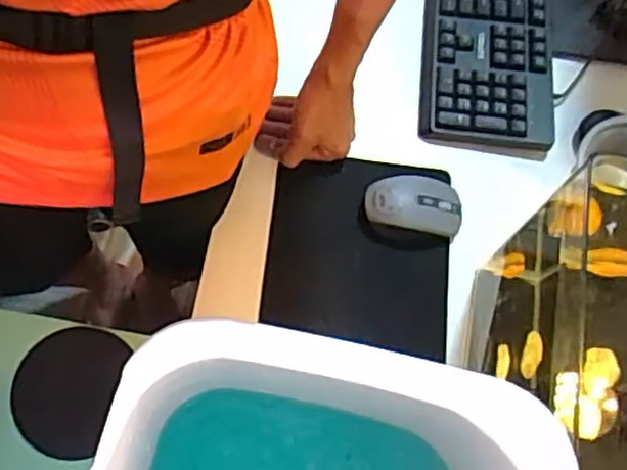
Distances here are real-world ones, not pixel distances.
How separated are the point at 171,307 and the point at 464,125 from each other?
0.796 m

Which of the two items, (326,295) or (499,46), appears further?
(499,46)

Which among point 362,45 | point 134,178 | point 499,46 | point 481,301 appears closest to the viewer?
point 134,178

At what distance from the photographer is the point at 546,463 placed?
421mm

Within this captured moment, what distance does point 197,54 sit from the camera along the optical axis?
46.5 centimetres

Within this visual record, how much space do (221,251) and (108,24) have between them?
322 mm

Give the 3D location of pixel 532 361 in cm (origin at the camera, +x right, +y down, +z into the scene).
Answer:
(16.8, 9.7, 56.5)

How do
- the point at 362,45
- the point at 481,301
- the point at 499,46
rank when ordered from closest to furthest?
the point at 362,45, the point at 481,301, the point at 499,46

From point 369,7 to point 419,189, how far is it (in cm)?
18.9

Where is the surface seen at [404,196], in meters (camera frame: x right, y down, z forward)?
(0.089, -0.038, 0.702)

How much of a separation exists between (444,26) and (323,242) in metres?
0.290

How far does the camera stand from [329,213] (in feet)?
2.341

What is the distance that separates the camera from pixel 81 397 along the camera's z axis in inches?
25.35

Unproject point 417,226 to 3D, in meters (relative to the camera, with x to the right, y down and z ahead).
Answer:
(0.101, -0.009, 0.701)

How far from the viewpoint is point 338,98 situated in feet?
2.191

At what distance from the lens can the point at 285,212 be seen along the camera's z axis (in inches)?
28.19

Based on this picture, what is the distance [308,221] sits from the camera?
71.0 centimetres

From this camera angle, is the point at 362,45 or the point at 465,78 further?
the point at 465,78

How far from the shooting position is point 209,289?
674mm

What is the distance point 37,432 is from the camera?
2.055 feet

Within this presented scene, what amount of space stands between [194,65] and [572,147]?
0.469m

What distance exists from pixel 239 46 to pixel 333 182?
25.9cm

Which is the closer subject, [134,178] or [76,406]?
[134,178]
